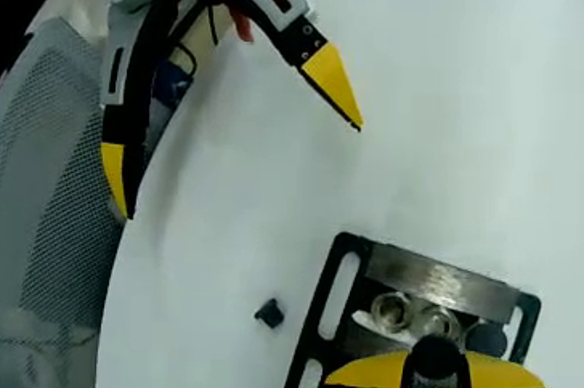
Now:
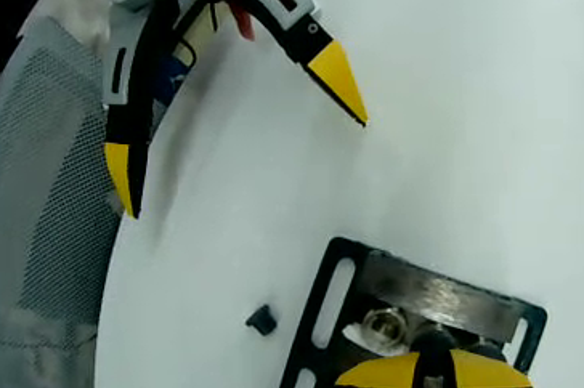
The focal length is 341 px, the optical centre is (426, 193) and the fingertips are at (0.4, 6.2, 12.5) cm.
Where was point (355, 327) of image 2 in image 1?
[363, 313]
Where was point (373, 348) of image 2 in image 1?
[381, 332]
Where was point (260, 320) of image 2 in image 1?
[268, 312]
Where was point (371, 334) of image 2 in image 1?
[378, 318]
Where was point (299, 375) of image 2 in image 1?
[306, 366]
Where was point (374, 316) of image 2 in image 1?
[382, 301]
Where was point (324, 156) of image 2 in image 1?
[324, 158]
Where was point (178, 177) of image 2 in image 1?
[180, 179]
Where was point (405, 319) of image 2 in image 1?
[411, 302]
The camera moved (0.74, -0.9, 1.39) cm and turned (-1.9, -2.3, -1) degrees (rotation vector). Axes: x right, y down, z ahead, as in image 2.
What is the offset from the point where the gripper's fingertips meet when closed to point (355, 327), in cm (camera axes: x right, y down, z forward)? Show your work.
Same point in image 1: (363, 313)
Lens distortion: too large to triangulate
Depth ~ 14.5 cm
Right of the camera ~ -3.3 cm
Down from the camera ~ 6.2 cm
From the fingertips = (right, down, depth) - fingertips = (-3.3, 6.2, 14.5) - (0.4, 6.2, 12.5) = (-3.7, 0.0, 2.0) cm
If I closed now, would that point be between the fingertips? no
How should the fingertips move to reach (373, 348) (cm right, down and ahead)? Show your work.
Same point in image 1: (381, 332)
Lens distortion: too large to triangulate
Depth ~ 13.9 cm
Right of the camera ~ -2.4 cm
Down from the camera ~ 6.9 cm
From the fingertips = (right, down, depth) - fingertips = (-2.4, 6.9, 13.9) - (0.4, 6.2, 12.5) = (-2.8, 0.7, 1.4) cm
If I closed now, would that point be between the fingertips? maybe
